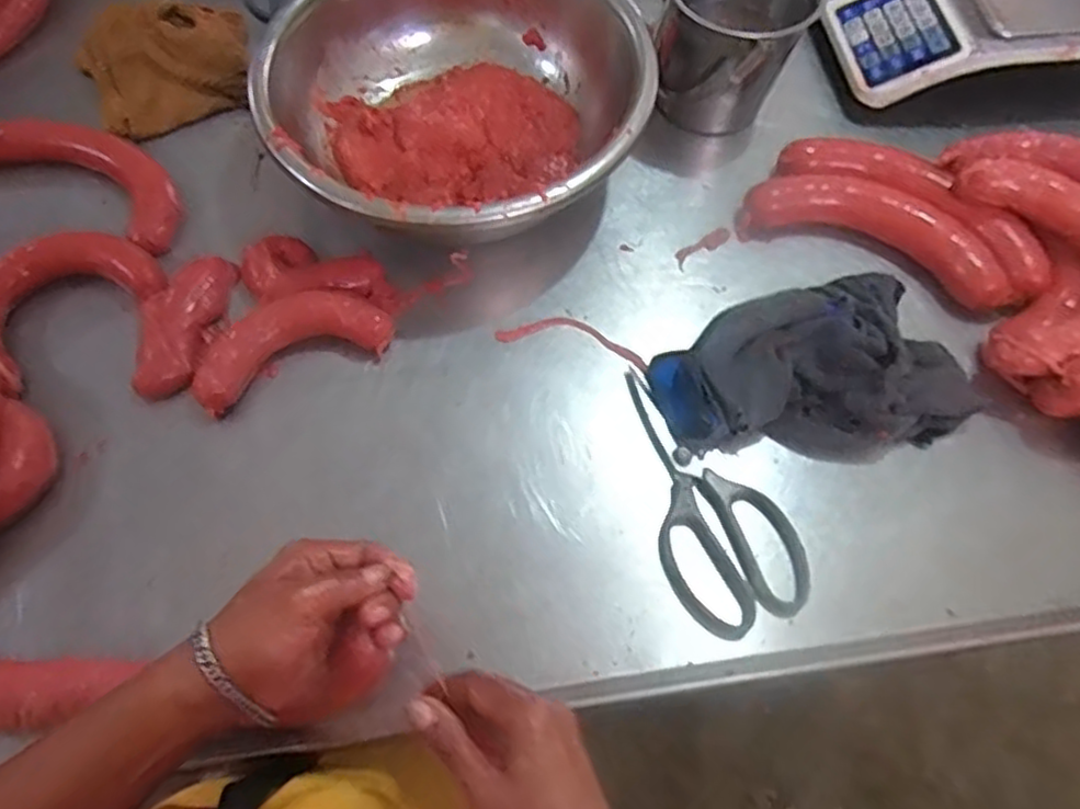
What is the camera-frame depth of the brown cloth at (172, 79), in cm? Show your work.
Opposite edges: (75, 63), (248, 63)
Real size across the line of sight: about 19.1 cm
Apparent size = 248 - 75 = 173 px
Focal length: about 740 px
Depth = focal length * real size / apparent size = 740 * 19.1 / 173 = 81.7 cm
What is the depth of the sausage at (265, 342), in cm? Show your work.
Opposite edges: (190, 391), (387, 313)
Real size across the line of sight: about 18.2 cm
Apparent size = sqrt((387 - 190)^2 + (391 - 313)^2) = 212 px
Depth = focal length * real size / apparent size = 740 * 18.2 / 212 = 63.5 cm
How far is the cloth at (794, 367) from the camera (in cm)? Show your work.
Opposite edges: (658, 412), (946, 348)
Real size across the line of sight: about 23.2 cm
Apparent size = sqrt((946 - 658)^2 + (412 - 348)^2) = 295 px
Depth = focal length * real size / apparent size = 740 * 23.2 / 295 = 58.2 cm
